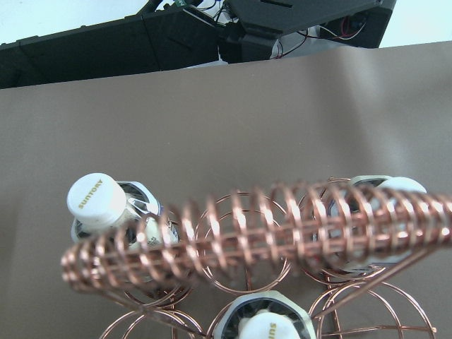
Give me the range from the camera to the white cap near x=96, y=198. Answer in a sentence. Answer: Its depth is about 8 inches.
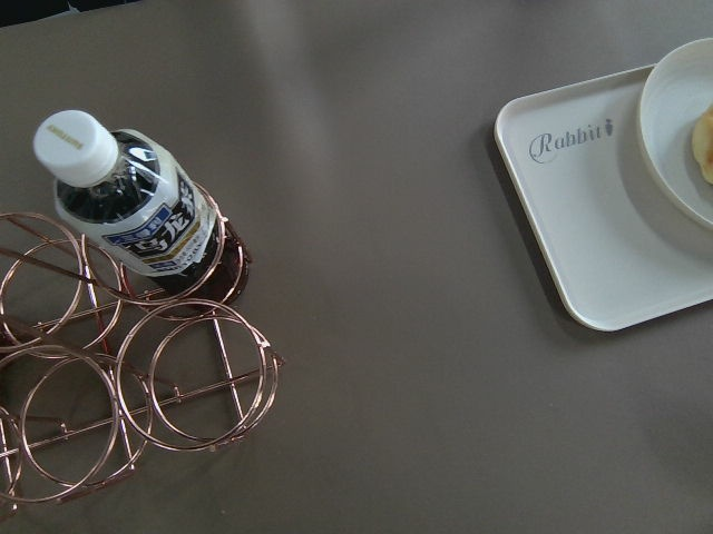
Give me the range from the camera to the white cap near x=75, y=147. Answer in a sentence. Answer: Its depth is about 9 inches.
